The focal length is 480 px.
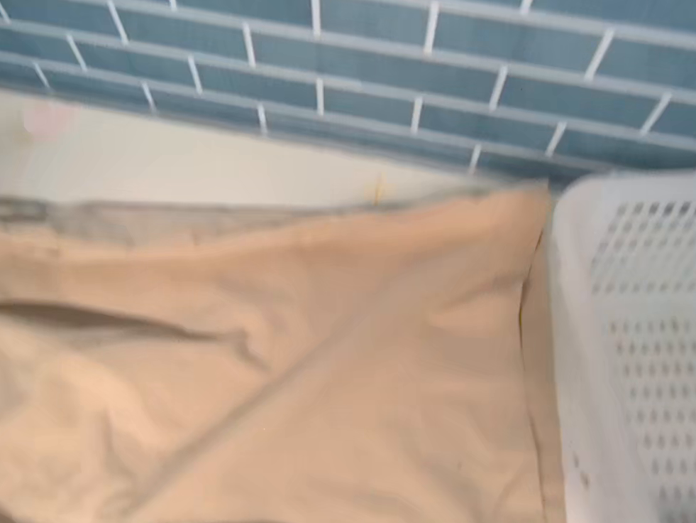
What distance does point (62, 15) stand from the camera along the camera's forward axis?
1.453 ft

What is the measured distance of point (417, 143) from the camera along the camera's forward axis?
0.474m

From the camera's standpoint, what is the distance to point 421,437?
1.094 ft

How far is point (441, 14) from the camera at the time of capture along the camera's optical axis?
368 mm

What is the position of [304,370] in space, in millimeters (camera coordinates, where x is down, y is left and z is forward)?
(78, 32, 356)

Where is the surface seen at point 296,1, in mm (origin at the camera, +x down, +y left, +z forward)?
(-192, 41, 385)

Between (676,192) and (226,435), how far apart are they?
0.335m

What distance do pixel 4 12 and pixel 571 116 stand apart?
0.527 metres

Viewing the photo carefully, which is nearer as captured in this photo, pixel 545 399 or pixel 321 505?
pixel 321 505

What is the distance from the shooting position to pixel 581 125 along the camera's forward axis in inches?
16.41

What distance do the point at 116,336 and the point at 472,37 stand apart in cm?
34.9

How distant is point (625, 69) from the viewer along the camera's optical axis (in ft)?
1.212

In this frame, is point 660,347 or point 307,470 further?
point 660,347

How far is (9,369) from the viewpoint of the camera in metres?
0.349

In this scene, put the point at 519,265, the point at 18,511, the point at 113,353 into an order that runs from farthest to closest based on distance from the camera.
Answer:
1. the point at 519,265
2. the point at 113,353
3. the point at 18,511

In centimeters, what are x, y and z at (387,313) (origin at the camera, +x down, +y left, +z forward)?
(4.0, -3.2, 38.1)

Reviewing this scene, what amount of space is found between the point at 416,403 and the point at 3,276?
34.6 cm

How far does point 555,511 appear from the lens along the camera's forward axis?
312mm

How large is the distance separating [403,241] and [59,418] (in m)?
0.292

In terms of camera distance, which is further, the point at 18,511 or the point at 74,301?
the point at 74,301

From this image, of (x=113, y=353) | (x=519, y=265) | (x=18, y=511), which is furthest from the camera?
(x=519, y=265)

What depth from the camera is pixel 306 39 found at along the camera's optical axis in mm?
409

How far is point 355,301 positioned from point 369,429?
0.311 ft
